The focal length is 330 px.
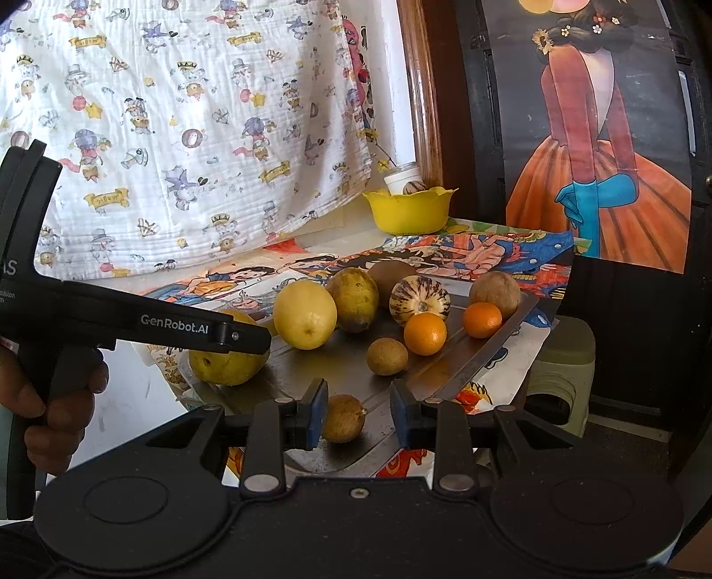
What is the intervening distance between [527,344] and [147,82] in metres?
0.620

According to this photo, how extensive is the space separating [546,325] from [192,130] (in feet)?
1.819

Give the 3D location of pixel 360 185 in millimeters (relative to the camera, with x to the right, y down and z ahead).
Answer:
(2, -284, 743)

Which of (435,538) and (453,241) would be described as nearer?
(435,538)

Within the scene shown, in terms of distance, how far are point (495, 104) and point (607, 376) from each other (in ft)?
3.032

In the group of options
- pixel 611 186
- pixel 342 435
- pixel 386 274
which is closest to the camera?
pixel 342 435

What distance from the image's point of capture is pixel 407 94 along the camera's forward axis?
0.755 meters

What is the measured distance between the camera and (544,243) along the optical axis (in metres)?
0.441

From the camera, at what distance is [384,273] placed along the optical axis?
0.335 meters

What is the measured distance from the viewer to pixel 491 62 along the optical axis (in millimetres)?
742

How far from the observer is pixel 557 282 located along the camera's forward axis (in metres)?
0.360

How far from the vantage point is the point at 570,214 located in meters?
0.784

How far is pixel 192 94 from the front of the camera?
41.1 cm

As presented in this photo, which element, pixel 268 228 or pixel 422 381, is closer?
pixel 422 381

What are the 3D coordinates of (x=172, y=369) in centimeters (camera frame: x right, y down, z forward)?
(-15.3, 5.1, 23.7)

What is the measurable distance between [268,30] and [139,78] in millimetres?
277

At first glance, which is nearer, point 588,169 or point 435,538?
point 435,538

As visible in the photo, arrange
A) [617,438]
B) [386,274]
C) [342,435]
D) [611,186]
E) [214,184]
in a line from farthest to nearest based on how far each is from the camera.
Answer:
1. [617,438]
2. [611,186]
3. [214,184]
4. [386,274]
5. [342,435]

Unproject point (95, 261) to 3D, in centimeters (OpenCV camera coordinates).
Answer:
(-39.7, -6.9, 37.9)

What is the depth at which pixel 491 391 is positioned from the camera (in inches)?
7.88

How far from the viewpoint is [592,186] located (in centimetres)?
71.2

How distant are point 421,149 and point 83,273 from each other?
2.631 ft

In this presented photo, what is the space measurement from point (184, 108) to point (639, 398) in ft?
4.636
